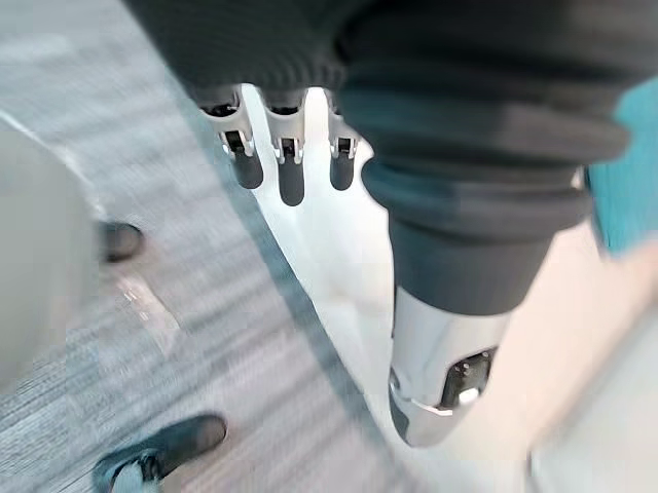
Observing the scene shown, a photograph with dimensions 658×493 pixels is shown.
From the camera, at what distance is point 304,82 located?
6.5 centimetres

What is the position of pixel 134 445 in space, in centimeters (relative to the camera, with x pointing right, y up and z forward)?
(-33.7, -32.0, 51.8)

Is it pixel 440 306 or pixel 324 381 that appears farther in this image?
pixel 324 381

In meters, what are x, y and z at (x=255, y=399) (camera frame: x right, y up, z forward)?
(-0.156, -0.280, 0.601)

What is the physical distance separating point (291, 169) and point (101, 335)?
0.543m

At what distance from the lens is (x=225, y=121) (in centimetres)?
12.5

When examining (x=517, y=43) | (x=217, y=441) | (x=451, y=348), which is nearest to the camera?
(x=517, y=43)

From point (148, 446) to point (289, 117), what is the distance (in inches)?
24.46

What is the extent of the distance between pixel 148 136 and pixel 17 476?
0.605 metres

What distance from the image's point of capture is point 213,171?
63.8cm

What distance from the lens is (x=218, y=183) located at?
2.092 ft

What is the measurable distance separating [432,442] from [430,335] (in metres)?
0.038

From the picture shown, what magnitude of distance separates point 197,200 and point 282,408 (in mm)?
446

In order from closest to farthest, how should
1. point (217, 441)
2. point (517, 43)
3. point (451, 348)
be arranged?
point (517, 43), point (451, 348), point (217, 441)

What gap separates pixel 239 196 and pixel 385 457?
0.657 m

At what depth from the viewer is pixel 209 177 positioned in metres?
0.633

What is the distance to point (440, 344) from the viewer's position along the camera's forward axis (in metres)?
0.063

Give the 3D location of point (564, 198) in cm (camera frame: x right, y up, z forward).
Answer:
(3.8, 0.9, 5.2)

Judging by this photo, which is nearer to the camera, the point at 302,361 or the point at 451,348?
the point at 451,348

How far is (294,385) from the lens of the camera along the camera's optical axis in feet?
2.078

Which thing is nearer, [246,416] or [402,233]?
[402,233]

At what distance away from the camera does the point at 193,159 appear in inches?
24.72

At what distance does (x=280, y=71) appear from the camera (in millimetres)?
63
